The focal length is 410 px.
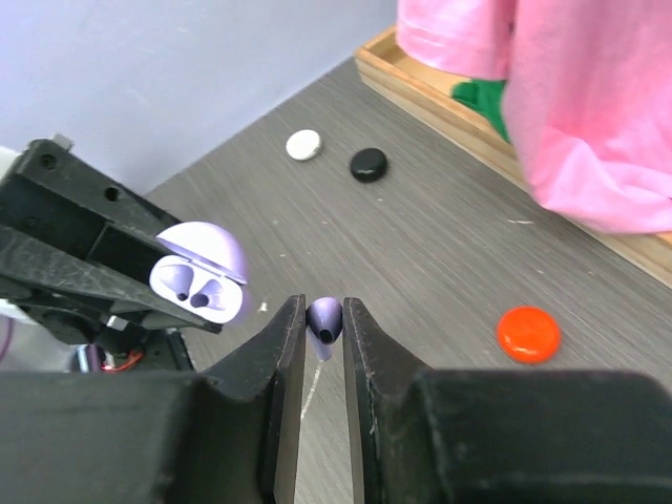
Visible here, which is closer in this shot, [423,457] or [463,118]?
[423,457]

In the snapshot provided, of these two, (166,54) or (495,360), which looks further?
(166,54)

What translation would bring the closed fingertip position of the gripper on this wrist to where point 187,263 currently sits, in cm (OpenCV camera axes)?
(-6.4, -1.5, 4.1)

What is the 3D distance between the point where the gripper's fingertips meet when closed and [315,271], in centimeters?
32.4

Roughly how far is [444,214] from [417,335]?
0.145 meters

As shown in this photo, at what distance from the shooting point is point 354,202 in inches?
20.10

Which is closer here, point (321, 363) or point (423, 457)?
point (423, 457)

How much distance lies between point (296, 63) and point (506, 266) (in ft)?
1.668

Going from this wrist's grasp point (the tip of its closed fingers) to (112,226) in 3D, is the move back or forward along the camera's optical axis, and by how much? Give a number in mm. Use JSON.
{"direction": "forward", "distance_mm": 69}

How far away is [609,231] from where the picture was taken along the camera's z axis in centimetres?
34.2

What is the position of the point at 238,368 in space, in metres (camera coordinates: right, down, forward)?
(-0.018, 0.022, 0.082)

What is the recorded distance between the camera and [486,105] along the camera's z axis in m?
0.490

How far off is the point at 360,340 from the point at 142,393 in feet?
0.230

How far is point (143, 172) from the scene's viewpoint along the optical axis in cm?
69.9

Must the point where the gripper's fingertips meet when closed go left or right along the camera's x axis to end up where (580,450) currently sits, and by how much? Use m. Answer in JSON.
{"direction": "right", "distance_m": 0.020}

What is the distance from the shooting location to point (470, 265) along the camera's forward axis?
1.366ft

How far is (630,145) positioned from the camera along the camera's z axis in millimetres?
361

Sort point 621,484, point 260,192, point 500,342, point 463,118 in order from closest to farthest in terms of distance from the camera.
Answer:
point 621,484
point 500,342
point 463,118
point 260,192

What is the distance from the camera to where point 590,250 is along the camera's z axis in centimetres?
38.6

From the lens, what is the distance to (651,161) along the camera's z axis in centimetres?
35.2

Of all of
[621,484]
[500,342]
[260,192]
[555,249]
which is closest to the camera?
[621,484]

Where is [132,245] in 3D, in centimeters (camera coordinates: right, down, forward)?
(-11.8, -0.7, 24.5)

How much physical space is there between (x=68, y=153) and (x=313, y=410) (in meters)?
0.291

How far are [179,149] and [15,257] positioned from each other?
1.800ft

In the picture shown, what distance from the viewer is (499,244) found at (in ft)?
1.374

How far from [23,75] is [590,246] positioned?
707 mm

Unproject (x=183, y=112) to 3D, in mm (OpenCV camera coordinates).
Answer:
(-239, -234, 666)
